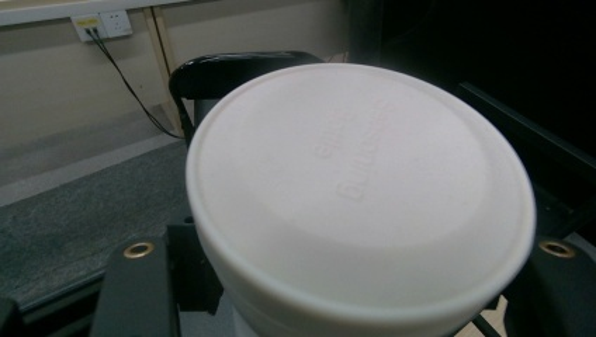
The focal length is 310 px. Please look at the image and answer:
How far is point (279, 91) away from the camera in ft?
0.308

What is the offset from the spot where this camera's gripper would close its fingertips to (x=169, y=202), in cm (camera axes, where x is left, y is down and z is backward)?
(63.0, 15.6, -135.5)

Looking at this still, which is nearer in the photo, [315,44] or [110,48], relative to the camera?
[110,48]

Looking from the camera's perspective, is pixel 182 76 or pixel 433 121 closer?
pixel 433 121

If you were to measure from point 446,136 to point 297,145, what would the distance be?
0.041 meters

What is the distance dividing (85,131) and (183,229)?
2.052 metres

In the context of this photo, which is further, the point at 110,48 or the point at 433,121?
the point at 110,48

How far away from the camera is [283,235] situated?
64 mm

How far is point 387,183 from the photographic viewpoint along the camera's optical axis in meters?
0.074

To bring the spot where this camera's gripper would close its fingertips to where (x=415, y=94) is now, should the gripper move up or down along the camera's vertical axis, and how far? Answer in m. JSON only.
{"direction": "up", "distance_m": 0.031}

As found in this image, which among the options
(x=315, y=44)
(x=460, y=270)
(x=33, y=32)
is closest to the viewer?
(x=460, y=270)

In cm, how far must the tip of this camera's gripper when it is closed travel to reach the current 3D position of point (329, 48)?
242.3

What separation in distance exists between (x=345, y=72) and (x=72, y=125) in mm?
2019

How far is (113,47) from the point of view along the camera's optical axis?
153.9 cm

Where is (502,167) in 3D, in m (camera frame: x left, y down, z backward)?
(-0.053, 0.000, -0.078)

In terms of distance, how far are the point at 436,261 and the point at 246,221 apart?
40 millimetres

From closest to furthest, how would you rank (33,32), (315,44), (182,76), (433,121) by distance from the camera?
(433,121) → (182,76) → (33,32) → (315,44)

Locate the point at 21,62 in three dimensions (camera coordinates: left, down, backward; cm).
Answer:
(126.0, -48.6, -138.3)

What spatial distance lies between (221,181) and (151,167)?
5.770 feet

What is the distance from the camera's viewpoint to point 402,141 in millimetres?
83

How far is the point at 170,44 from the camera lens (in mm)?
1680

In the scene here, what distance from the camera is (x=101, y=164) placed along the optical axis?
1.652 meters

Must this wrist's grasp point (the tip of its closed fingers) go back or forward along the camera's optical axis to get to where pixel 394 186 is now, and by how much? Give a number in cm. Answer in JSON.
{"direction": "back", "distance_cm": 4.0}

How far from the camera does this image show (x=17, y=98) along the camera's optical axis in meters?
1.458

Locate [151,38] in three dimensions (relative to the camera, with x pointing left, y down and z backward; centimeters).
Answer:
(78.1, -69.4, -161.1)

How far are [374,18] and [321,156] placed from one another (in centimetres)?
154.6

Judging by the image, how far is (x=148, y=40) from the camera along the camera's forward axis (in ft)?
5.267
